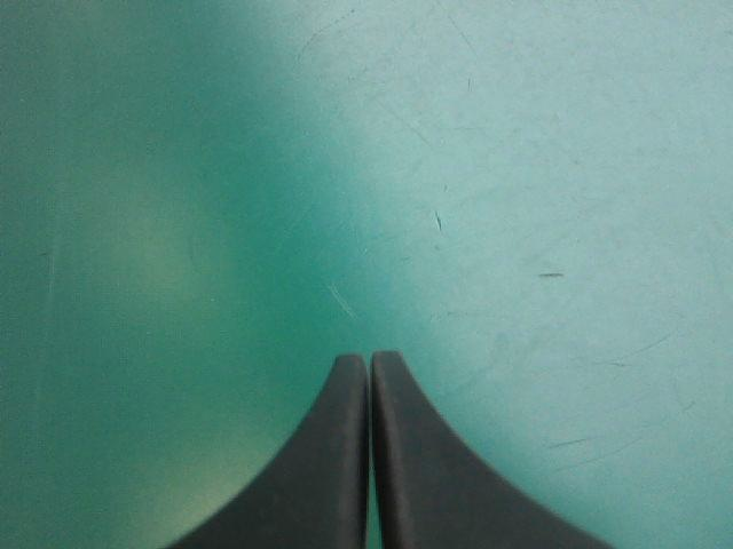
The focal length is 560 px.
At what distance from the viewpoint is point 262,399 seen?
9.05 inches

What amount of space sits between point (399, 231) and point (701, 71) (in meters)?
0.15

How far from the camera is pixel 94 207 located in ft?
0.90

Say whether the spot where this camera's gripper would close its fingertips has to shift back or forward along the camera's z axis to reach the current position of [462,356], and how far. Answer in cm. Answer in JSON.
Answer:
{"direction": "forward", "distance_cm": 10.2}

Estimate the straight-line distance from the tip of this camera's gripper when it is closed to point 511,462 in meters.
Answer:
0.11

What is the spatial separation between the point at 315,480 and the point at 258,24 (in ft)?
0.88

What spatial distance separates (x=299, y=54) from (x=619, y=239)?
0.17 meters

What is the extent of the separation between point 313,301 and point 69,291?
115 millimetres

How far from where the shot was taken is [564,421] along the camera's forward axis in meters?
0.21

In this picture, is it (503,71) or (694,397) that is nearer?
(694,397)

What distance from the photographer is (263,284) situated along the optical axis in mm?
246

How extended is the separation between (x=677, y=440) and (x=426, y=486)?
6.73 inches

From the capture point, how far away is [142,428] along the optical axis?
0.23 meters

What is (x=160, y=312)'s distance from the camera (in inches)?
9.85

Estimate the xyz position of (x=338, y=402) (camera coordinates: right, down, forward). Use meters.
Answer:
(-0.004, 0.026, 0.094)

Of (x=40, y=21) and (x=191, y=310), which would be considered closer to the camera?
(x=191, y=310)

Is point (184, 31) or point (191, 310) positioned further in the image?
point (184, 31)

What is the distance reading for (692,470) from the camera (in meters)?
0.20

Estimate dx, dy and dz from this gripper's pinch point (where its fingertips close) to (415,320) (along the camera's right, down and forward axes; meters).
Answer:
(0.020, -0.001, 0.110)

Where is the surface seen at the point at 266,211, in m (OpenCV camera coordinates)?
(-0.044, -0.016, 0.258)

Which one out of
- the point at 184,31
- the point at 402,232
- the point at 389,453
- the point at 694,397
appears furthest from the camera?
the point at 184,31

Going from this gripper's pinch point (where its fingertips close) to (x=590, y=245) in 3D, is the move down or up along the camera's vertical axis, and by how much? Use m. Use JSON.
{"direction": "up", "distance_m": 0.032}

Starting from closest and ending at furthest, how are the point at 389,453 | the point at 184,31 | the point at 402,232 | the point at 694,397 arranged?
the point at 389,453
the point at 694,397
the point at 402,232
the point at 184,31

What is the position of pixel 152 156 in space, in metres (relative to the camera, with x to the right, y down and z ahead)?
(-0.102, -0.044, 0.278)

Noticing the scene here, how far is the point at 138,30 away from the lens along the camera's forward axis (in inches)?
12.03

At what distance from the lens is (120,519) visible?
224 millimetres

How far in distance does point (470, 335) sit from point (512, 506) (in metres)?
0.16
